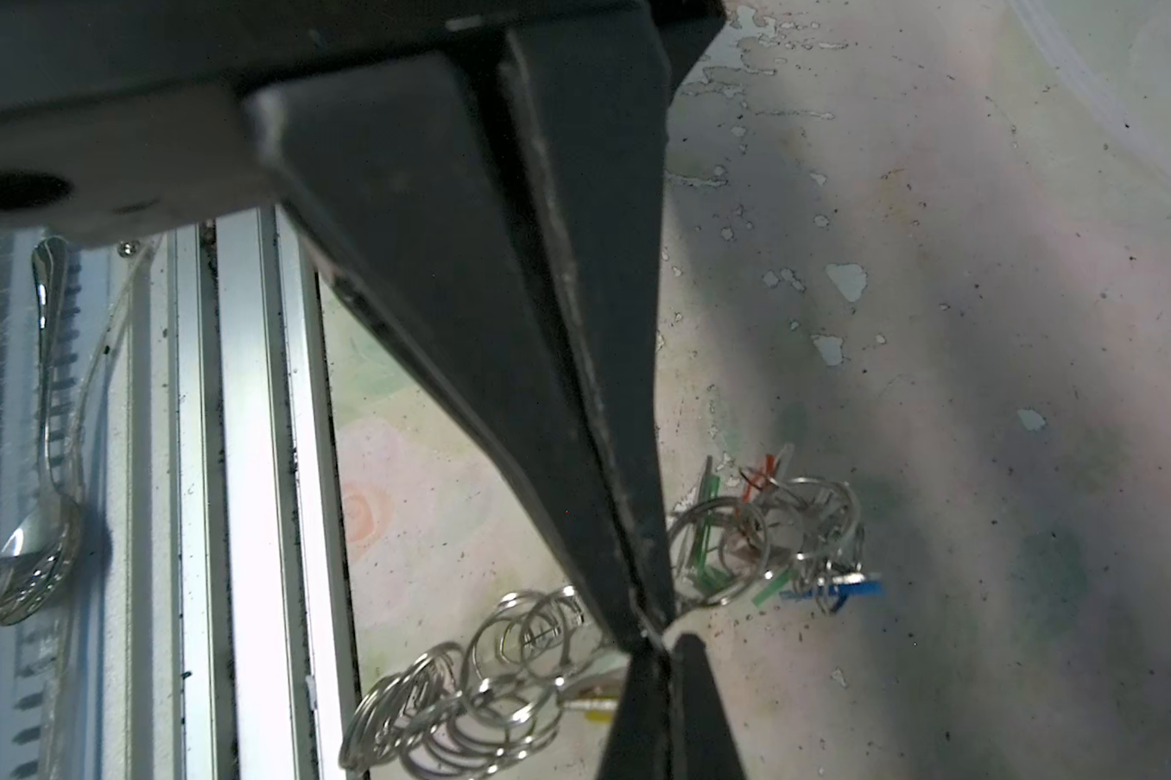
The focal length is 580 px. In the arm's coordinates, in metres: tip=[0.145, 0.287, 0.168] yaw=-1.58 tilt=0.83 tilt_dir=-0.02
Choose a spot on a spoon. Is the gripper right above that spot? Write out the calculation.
Spoon: pixel (39, 549)
Going straight down, the gripper lands at: (652, 609)
Gap right in the image: about -0.238 m
Gap up in the image: about 0.024 m
Image right, in the arm's axes = (cos(yaw), sin(yaw)) = (cos(-1.58), sin(-1.58)) = (-0.009, -1.000)
Image up, in the arm's axes = (-sin(yaw), cos(yaw)) = (1.000, -0.009)
Move = gap right * image right + gap up * image up = -0.238 * (-0.009, -1.000) + 0.024 * (1.000, -0.009) = (0.026, 0.238) m
Goal = tip + move = (0.145, 0.287) + (0.026, 0.238) = (0.171, 0.525) m
Distance to move = sqrt(0.026^2 + 0.238^2) = 0.239 m
Lined up (within 0.02 m)? 0.239 >= 0.02, so no
